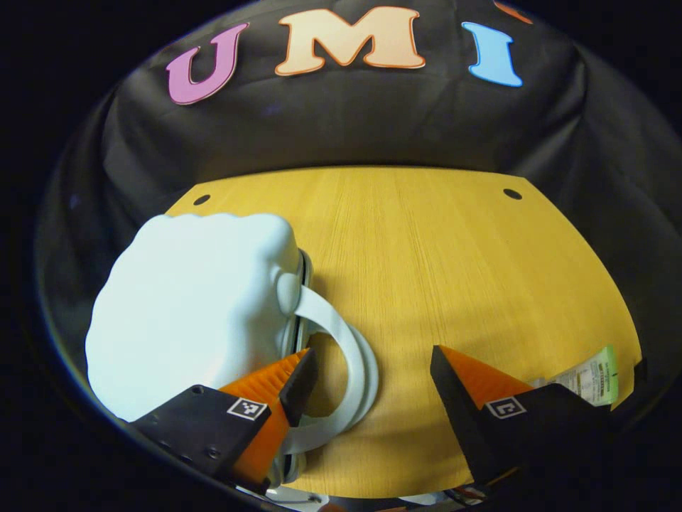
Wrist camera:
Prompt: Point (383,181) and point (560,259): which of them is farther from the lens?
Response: point (383,181)

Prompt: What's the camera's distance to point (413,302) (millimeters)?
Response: approx. 266 millimetres

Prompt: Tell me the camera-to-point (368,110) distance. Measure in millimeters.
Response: approx. 427 millimetres

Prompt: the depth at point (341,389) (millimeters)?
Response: approx. 190 millimetres

